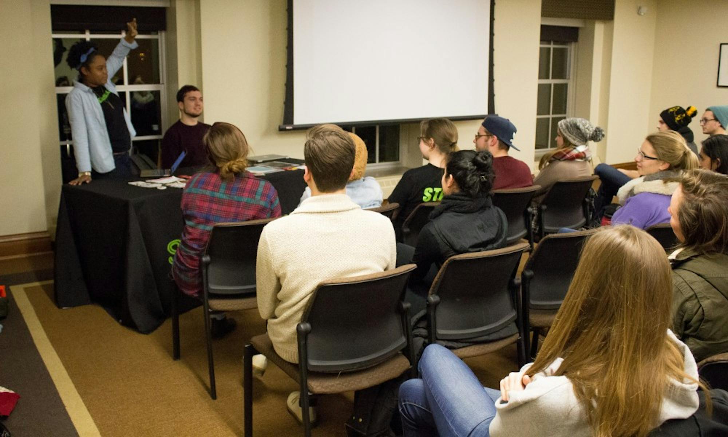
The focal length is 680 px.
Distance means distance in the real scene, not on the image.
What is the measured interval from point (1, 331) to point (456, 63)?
4.72 m

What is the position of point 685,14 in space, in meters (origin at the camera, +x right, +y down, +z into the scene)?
(3.91, -2.49, 8.34)

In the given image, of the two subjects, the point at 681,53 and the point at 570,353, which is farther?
the point at 681,53

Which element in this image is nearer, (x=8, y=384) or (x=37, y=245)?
(x=8, y=384)

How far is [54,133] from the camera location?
16.2 ft

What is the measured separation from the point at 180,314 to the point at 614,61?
6403mm

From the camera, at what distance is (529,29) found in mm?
7309

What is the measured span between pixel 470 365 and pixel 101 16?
366 centimetres

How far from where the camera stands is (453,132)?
354 centimetres

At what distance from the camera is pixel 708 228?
2018 mm

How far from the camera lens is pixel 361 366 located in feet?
7.37

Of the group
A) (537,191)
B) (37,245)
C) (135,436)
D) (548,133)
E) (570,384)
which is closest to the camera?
(570,384)

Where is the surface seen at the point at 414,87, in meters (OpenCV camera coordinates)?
(0.48, -1.25, 6.50)

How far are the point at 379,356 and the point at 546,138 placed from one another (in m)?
6.70

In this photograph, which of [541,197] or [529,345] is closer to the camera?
[529,345]

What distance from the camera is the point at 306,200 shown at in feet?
7.38

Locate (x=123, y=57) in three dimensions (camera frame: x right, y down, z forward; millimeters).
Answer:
(-1706, -1140, 4859)

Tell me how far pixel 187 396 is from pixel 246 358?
726mm

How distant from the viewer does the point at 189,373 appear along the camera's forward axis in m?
3.22

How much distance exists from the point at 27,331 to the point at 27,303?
0.48m

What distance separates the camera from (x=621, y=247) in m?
1.32

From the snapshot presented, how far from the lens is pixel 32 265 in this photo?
4.80 m

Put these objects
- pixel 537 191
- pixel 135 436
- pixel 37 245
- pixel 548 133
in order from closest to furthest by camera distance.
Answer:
pixel 135 436, pixel 537 191, pixel 37 245, pixel 548 133
